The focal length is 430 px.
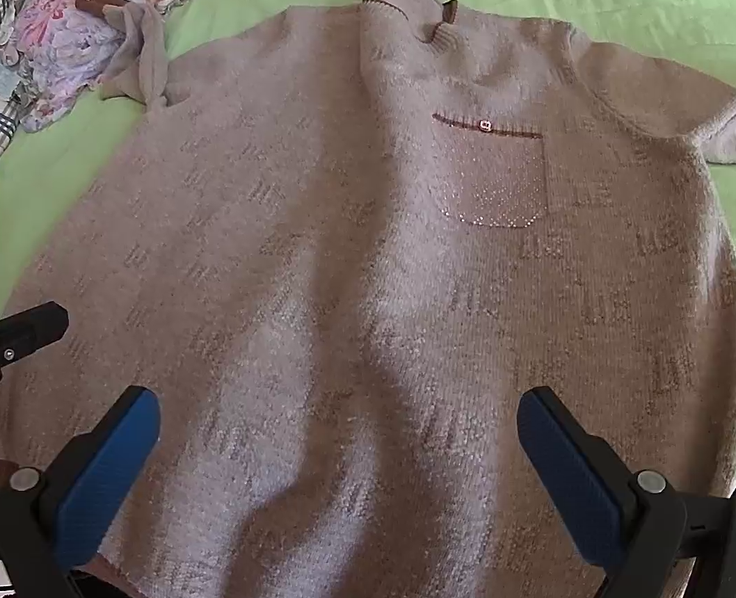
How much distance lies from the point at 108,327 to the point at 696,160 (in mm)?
333

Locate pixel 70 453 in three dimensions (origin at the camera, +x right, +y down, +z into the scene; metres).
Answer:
(-0.060, 0.033, 0.069)

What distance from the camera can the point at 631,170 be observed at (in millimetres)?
201

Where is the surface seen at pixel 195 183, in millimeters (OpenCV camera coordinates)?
(-120, -80, 277)

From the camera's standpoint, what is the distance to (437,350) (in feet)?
0.539

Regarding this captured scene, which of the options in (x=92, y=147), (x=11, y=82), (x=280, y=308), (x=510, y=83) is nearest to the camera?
(x=280, y=308)

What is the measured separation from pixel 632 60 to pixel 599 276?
248 mm

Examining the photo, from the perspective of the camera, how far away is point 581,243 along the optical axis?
0.602ft

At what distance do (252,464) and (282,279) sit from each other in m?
0.085

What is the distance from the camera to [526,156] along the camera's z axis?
0.223 metres

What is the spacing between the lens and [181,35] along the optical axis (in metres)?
0.465

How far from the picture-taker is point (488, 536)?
0.126 m

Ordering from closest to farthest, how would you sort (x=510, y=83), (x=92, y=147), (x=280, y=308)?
(x=280, y=308), (x=510, y=83), (x=92, y=147)

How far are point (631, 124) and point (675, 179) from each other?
2.85 inches

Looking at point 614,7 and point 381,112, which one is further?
point 614,7

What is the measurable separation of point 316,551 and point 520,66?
0.331 meters

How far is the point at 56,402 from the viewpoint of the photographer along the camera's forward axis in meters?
0.195

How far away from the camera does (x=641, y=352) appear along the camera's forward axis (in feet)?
0.477

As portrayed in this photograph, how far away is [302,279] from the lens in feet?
0.635

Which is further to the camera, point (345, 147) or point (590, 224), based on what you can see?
point (345, 147)

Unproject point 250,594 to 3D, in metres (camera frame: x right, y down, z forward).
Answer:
(-0.039, 0.104, 0.121)

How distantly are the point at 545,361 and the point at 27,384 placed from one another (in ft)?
0.938

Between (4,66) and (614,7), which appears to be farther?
(4,66)
